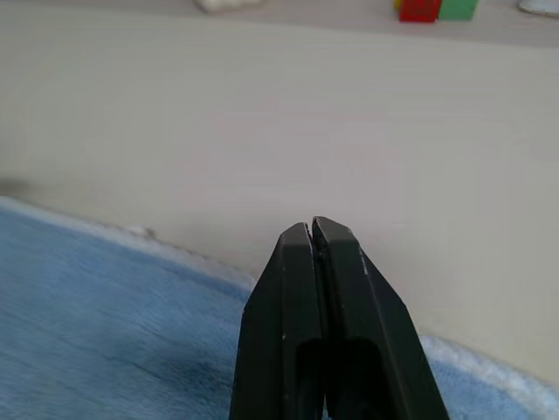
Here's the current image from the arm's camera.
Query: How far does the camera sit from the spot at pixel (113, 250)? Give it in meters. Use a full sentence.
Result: The estimated depth of the spot at pixel (113, 250) from the camera is 0.138 meters.
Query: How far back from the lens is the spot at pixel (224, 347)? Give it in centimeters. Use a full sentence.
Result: The camera sees the spot at pixel (224, 347) at a depth of 10.9 centimeters.
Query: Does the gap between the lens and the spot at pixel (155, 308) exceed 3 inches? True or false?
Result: true
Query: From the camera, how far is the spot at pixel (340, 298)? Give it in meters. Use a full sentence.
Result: The estimated depth of the spot at pixel (340, 298) from the camera is 0.063 meters.
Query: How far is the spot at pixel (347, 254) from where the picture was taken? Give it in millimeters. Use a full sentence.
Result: Measured from the camera, the spot at pixel (347, 254) is 74 millimeters away.
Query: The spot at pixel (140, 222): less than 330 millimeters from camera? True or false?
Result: true
